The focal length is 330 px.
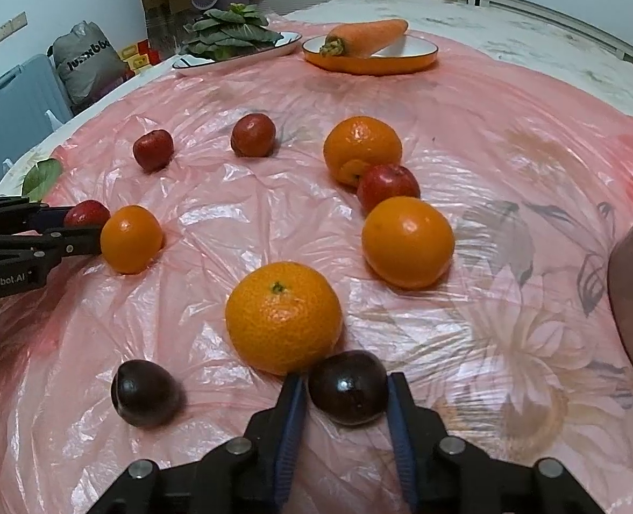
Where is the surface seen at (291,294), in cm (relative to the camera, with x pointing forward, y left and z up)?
(11.2, 0.9, -1.3)

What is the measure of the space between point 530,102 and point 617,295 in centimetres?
21.6

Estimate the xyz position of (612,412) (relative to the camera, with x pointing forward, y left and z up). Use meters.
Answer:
(0.087, -0.127, -0.063)

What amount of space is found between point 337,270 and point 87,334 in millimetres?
129

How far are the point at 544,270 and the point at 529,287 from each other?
0.018 meters

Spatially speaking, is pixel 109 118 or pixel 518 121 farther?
pixel 109 118

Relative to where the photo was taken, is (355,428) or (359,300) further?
(359,300)

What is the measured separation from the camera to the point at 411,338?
0.122m

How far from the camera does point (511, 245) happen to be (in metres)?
0.148

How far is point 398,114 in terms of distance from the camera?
0.240 meters

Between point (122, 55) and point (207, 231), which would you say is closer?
point (207, 231)

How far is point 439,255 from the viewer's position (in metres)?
0.128

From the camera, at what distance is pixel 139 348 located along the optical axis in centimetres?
13.0

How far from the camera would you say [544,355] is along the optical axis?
11.0 centimetres

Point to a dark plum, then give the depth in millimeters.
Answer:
[348, 386], 99 millimeters

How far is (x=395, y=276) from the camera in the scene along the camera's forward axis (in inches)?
5.33

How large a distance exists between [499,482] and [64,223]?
0.855ft

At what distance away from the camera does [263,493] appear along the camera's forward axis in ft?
0.194
